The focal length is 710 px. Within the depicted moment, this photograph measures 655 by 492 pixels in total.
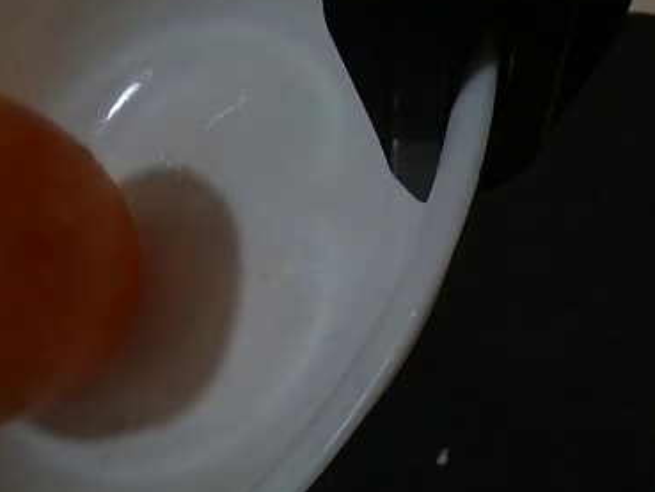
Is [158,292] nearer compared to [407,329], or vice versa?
[407,329]

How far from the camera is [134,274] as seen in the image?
5.62 inches

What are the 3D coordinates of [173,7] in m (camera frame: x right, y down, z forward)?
(-0.035, -0.054, 0.166)

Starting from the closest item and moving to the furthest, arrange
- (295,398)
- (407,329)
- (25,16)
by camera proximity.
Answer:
(407,329) → (295,398) → (25,16)

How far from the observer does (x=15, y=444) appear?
147 mm

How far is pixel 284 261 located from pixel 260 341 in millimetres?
16

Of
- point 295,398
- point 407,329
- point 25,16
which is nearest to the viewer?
point 407,329

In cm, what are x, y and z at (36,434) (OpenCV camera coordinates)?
(-5.9, 3.9, 14.8)

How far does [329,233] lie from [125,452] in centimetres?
5.8

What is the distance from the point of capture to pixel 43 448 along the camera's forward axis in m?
0.145

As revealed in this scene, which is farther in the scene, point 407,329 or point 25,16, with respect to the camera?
point 25,16

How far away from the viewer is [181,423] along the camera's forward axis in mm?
134

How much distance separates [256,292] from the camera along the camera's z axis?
0.448 feet

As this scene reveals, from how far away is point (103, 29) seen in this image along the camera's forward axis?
0.174m

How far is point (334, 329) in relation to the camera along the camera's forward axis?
122mm

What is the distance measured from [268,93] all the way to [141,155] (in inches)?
1.39

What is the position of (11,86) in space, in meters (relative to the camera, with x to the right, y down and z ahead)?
(-0.076, -0.039, 0.179)

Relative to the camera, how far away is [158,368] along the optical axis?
141 millimetres

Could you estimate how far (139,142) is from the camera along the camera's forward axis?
0.167 meters

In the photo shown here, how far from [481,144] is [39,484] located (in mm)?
112

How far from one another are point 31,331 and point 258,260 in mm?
42

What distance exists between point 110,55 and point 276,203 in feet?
0.218
